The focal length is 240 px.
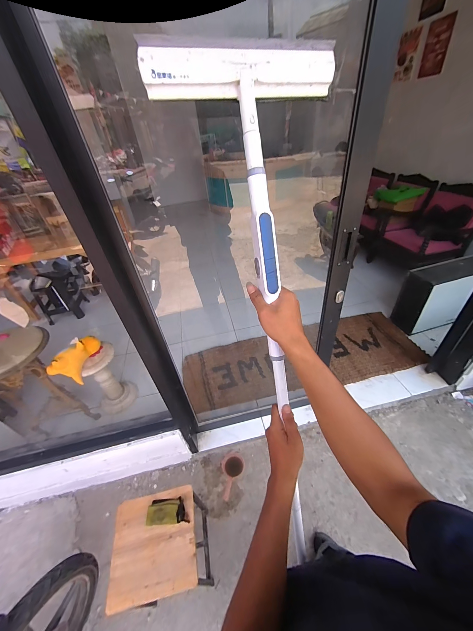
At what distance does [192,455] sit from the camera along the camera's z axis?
4.658 ft

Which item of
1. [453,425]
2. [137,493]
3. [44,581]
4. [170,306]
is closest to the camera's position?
[44,581]

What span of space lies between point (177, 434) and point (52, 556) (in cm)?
82.1

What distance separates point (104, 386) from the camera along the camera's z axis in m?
1.600

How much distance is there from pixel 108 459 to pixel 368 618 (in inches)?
51.79

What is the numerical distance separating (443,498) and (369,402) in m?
0.545

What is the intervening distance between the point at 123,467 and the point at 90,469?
0.523 ft

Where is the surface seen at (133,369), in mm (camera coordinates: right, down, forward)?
(-811, 429, 1887)

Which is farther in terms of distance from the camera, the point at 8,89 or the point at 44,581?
the point at 44,581

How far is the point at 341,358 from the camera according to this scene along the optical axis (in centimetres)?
179.7

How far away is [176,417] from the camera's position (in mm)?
1157

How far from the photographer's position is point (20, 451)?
116.8 cm

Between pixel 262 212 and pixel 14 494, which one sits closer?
pixel 262 212

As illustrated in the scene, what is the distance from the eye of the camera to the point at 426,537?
25.5cm

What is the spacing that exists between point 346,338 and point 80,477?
6.461ft

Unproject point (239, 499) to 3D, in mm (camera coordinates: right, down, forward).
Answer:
(14, 995, 1296)

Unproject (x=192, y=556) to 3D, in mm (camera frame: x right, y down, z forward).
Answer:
(-149, 823, 820)

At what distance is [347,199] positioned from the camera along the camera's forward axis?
79.7 cm

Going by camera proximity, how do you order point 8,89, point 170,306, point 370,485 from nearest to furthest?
point 370,485
point 8,89
point 170,306

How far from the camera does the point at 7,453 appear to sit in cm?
116.2

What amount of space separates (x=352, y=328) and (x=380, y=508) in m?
1.877

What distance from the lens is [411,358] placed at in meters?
1.719

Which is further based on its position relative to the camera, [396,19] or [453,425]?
[453,425]
